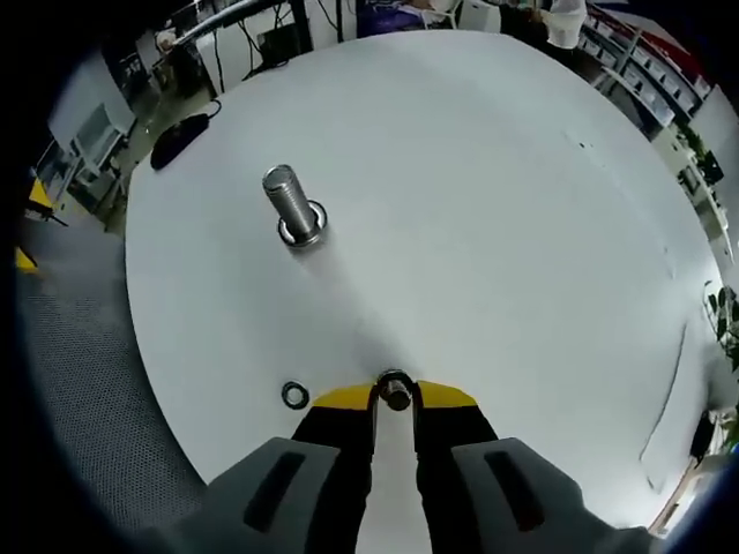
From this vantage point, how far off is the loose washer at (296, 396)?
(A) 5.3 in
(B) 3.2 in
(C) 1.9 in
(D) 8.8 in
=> A
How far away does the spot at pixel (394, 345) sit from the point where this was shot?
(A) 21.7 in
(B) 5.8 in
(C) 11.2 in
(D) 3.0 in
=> B
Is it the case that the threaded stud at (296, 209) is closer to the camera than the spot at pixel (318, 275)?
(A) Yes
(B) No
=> A
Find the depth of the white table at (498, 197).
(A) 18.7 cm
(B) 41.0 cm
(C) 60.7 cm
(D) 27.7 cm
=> A
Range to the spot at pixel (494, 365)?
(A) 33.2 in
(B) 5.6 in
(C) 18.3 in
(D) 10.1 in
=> B
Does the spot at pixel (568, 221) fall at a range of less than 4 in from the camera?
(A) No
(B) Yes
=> A
